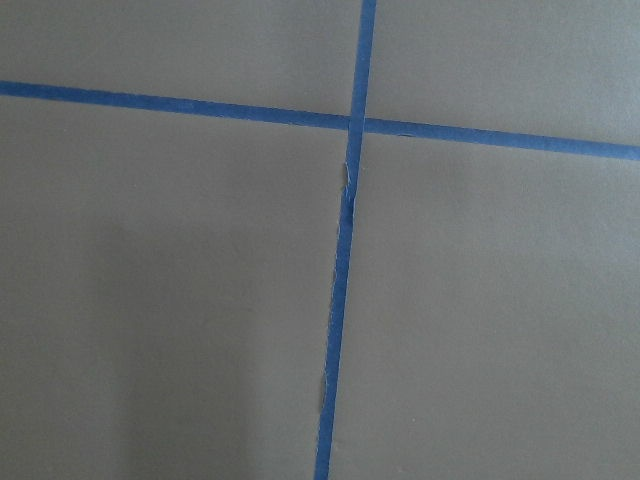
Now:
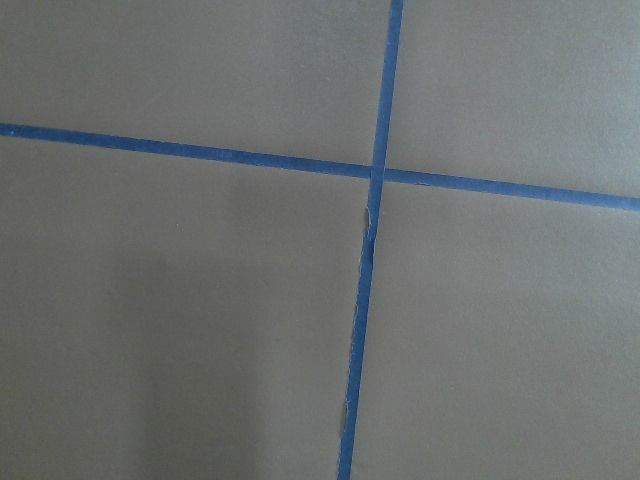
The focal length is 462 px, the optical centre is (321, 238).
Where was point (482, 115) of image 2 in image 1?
[474, 55]
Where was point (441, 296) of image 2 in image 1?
[428, 259]
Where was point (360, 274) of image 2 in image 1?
[338, 237]
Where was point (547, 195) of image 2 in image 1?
[546, 145]
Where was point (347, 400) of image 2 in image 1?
[326, 373]
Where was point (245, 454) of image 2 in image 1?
[217, 432]
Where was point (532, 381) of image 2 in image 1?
[527, 349]
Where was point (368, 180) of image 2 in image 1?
[346, 132]
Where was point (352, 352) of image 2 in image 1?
[331, 322]
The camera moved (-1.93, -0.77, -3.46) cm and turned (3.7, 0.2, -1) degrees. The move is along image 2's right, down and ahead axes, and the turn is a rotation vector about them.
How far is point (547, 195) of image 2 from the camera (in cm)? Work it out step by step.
Match in image 1: (546, 145)
Lens distortion: small
With the camera's turn undone = (546, 145) rotated by (-3.7, -0.2, 1) degrees = (543, 180)
Shift in y = 180 - 195 = -15 px
Pixels from centre = 180 - 238 = -58 px
Depth = (focal length × move down - pixels from centre × move ahead) / shift = (462 × (-0.77) - (-58) × (-3.46)) / (-15) = (-355.74 - 200.68) / (-15) = -556.42 / (-15) = 37.1 cm
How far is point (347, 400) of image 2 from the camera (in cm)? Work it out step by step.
Match in image 1: (326, 373)
Lens distortion: small
With the camera's turn undone = (326, 373) rotated by (-3.7, -0.2, 1) degrees = (322, 406)
Shift in x = 322 - 347 = -25 px
Pixels from centre = 322 - 321 = 1 px
Depth = (focal length × move right - pixels from centre × move ahead) / shift = (462 × (-1.93) - 1 × (-3.46)) / (-25) = (-891.66 - (-3.46)) / (-25) = -888.2 / (-25) = 35.5 cm
